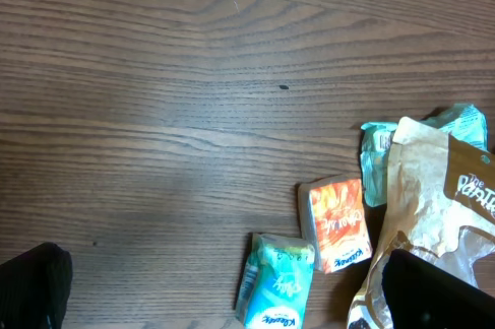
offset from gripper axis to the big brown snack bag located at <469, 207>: right: 19 centimetres / down: 8 centimetres
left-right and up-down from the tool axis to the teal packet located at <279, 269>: right: 4 centimetres / down: 13 centimetres
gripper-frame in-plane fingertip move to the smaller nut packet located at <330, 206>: right: 9 centimetres / down: 9 centimetres
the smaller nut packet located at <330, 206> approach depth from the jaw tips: 16 centimetres
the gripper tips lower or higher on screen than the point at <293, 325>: higher
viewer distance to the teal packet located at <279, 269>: 26 centimetres
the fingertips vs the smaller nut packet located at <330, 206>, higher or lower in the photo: lower
